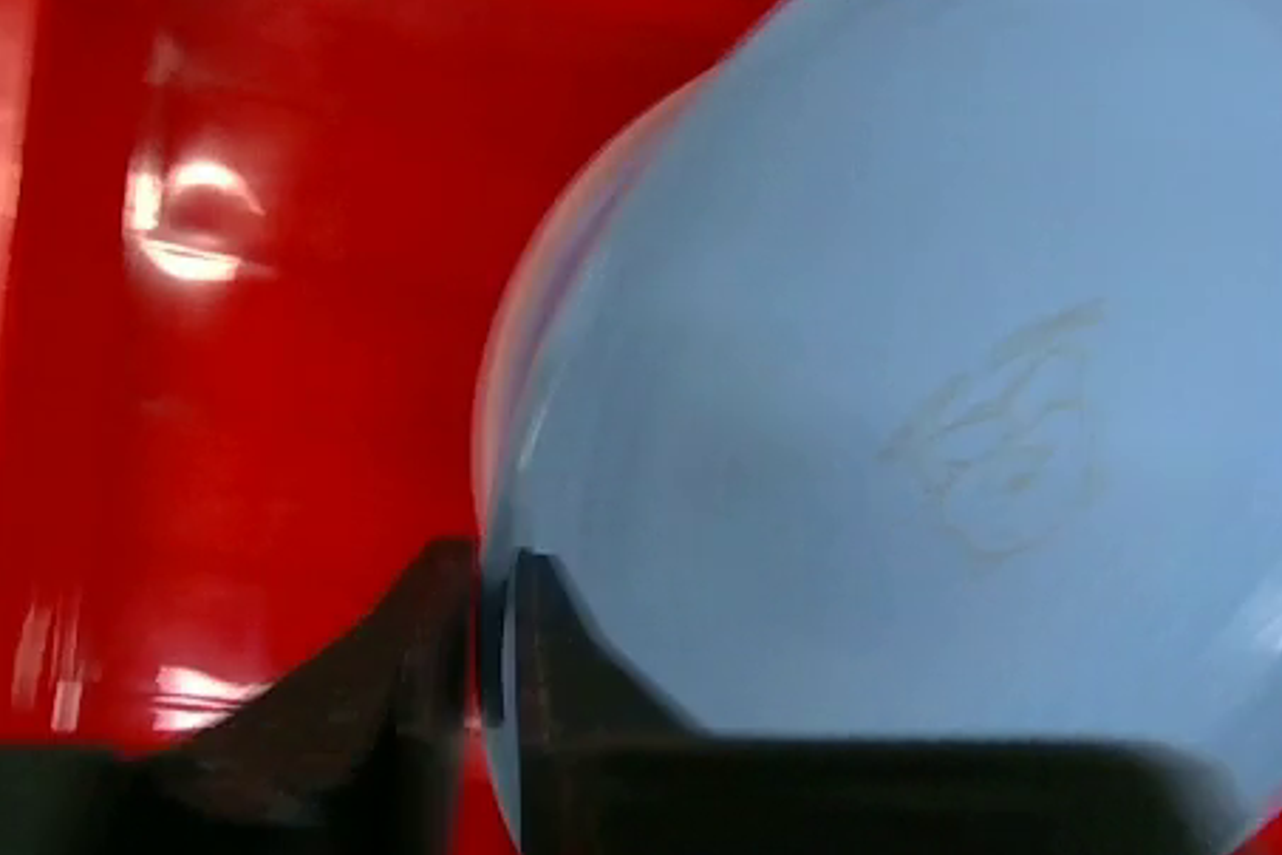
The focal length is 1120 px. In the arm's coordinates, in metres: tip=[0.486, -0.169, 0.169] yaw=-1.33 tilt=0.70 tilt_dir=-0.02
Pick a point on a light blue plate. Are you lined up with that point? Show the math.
Light blue plate: at (980, 389)
Going straight down, the gripper lands at: (388, 392)
Gap right in the picture ≈ 0.081 m
Gap up in the picture ≈ 0.020 m
Picture right, in the arm's axes = (cos(yaw), sin(yaw)) = (cos(-1.33), sin(-1.33)) = (0.238, -0.971)
Picture up, in the arm's axes = (-sin(yaw), cos(yaw)) = (0.971, 0.238)
Move = gap right × picture right + gap up × picture up = 0.081 × (0.238, -0.971) + 0.020 × (0.971, 0.238) = (0.039, -0.074) m
Goal = tip + move = (0.486, -0.169) + (0.039, -0.074) = (0.525, -0.243) m
Distance to move = √(0.039² + (-0.074)²) = 0.084 m
Lined up (within 0.02 m)? 0.084 ≥ 0.02, so no
